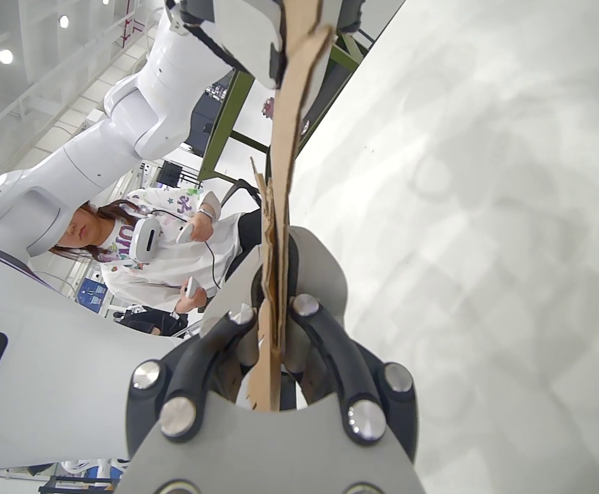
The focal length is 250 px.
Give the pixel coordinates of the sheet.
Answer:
(282,199)

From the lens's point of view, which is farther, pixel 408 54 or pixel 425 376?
pixel 408 54

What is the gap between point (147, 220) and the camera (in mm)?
815

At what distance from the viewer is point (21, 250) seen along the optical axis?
1.169 ft

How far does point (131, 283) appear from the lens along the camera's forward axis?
33.28 inches

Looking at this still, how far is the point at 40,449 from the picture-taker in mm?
268

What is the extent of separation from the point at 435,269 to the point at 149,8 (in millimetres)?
7532

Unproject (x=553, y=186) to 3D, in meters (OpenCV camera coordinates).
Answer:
(0.189, -0.045, 0.181)

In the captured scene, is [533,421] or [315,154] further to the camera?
[315,154]

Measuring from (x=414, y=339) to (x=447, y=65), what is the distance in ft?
1.036

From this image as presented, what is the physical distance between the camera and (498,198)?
214 mm

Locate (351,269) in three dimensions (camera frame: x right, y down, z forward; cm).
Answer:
(7.3, 2.9, 36.1)

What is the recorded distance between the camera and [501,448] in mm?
170

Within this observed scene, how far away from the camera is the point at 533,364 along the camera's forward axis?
0.554 ft

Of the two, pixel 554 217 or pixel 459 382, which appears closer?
pixel 554 217

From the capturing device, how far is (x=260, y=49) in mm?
78

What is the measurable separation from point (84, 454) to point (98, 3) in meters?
7.049

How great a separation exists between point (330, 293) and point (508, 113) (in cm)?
25.3
